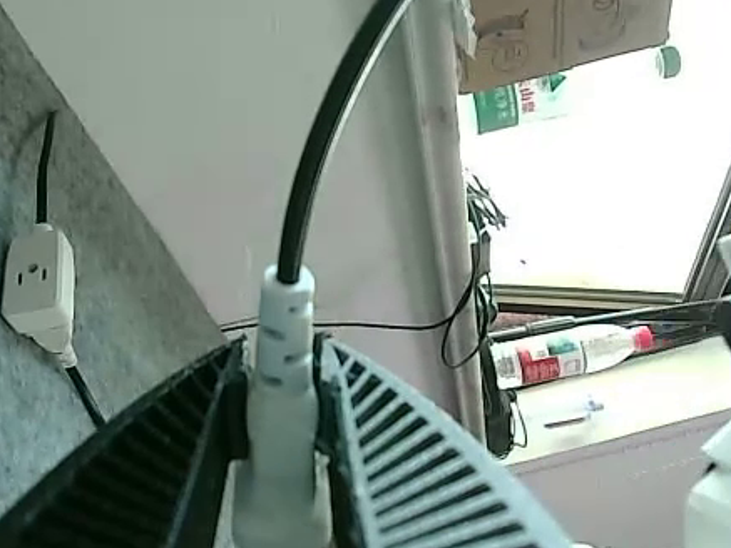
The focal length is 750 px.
> When you look at this photo, can you tell me which of the two, the white two-prong plug at [276, 478] or the point at [144, 331], is positioned farther away from the camera that took it?
the point at [144, 331]
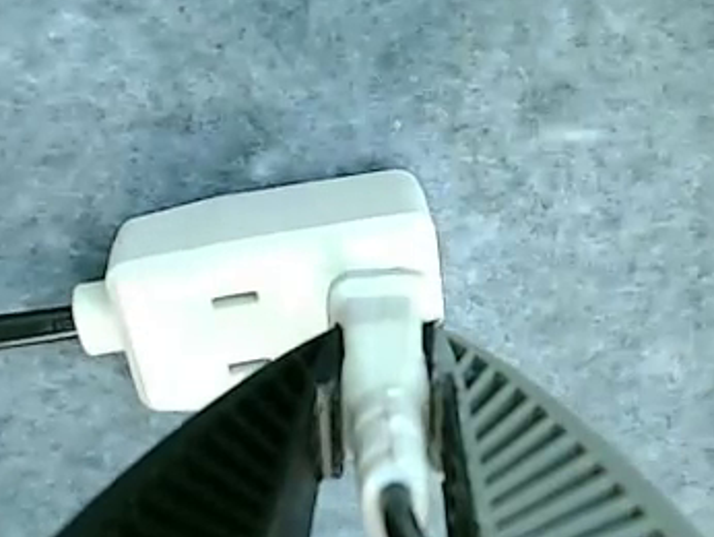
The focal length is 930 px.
> When you look at this photo, can you tell me which of the two, the point at [558, 478] or the point at [27, 509], is positioned farther away from the camera that took it?
the point at [27, 509]
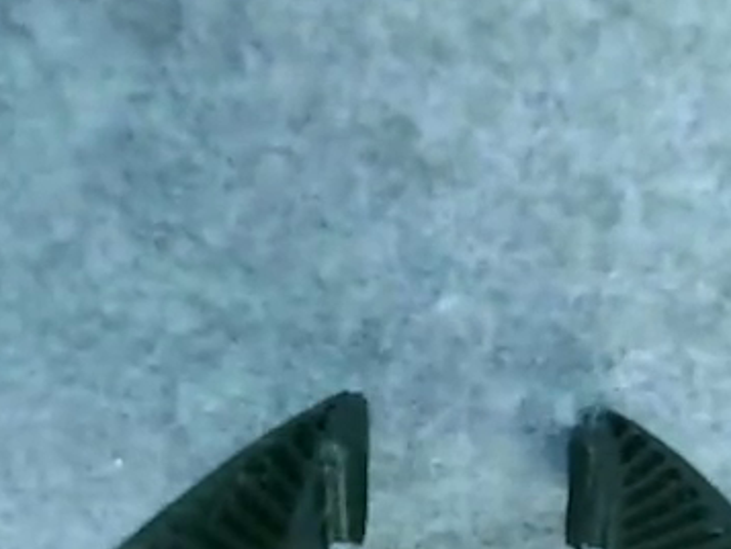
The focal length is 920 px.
> When you look at this photo, can you tell me which of the two, the point at [725, 195] or the point at [400, 533], is positioned farther away from the camera that took it?
the point at [400, 533]
